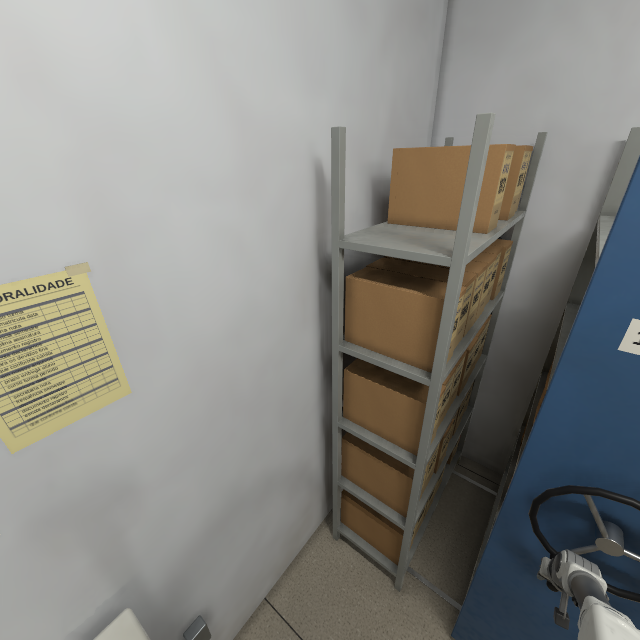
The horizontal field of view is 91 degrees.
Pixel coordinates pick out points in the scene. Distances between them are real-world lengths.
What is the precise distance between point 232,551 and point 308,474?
0.45 metres

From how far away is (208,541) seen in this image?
1.07m

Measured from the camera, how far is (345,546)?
66.78 inches

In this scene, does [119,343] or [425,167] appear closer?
[119,343]

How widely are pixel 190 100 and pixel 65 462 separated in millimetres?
786

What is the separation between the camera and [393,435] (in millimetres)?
1195

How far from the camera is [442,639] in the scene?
136.2 cm

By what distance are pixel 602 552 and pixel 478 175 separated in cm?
98.4

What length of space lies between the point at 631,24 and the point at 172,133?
1.57 meters

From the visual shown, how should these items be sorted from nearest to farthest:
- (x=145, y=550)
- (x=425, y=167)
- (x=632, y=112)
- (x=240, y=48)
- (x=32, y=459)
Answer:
1. (x=32, y=459)
2. (x=240, y=48)
3. (x=145, y=550)
4. (x=425, y=167)
5. (x=632, y=112)

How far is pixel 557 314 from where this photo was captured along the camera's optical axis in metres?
1.53

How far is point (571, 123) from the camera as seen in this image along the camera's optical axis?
4.119 ft

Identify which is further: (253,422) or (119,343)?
(253,422)

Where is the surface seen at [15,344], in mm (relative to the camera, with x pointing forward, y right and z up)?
(531, -515, -41)

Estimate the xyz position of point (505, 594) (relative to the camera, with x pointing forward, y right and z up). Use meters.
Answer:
(1.060, 0.626, -0.926)

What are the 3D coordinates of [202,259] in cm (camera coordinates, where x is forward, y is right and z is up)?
(76.5, -28.6, 14.7)

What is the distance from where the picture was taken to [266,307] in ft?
3.23

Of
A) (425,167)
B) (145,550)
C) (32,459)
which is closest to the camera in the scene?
(32,459)

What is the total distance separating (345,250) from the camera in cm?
124.6

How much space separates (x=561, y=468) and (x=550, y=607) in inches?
21.74

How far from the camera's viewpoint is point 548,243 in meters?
1.45

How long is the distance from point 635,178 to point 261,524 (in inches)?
60.73
